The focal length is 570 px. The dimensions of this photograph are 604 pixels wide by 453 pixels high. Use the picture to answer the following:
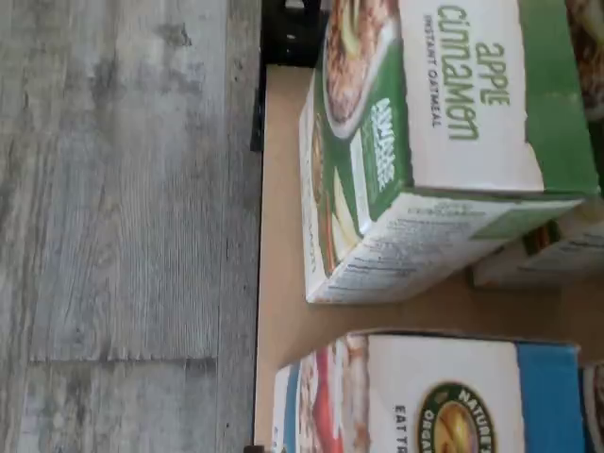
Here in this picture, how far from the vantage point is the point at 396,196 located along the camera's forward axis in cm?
17.5

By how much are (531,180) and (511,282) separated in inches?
7.87

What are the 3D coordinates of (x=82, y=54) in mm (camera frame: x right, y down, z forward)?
(-193, -155, 486)

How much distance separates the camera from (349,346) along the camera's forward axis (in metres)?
0.156

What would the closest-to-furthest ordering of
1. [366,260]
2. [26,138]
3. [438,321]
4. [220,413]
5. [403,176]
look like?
1. [403,176]
2. [366,260]
3. [438,321]
4. [220,413]
5. [26,138]

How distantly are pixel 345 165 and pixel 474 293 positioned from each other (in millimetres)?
185

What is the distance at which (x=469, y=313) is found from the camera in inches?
14.65

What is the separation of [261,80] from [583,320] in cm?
27.3

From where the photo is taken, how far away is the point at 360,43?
0.210 m

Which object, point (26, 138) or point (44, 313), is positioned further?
point (26, 138)

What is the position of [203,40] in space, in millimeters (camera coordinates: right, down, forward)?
(-94, -173, 503)

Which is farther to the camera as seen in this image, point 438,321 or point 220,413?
point 220,413

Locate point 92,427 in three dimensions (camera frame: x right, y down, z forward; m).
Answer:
(-0.151, 0.132, 0.398)

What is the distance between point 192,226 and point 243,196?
47mm

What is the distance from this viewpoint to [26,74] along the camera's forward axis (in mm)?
476

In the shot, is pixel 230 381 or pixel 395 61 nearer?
pixel 395 61

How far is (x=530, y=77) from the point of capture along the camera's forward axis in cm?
18.7

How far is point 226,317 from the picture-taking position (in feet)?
1.412

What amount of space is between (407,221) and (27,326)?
0.331 m

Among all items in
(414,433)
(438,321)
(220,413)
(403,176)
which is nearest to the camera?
(414,433)

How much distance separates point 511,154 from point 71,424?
353 mm

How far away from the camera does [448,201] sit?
17.5 centimetres

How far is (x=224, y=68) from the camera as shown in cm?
49.6
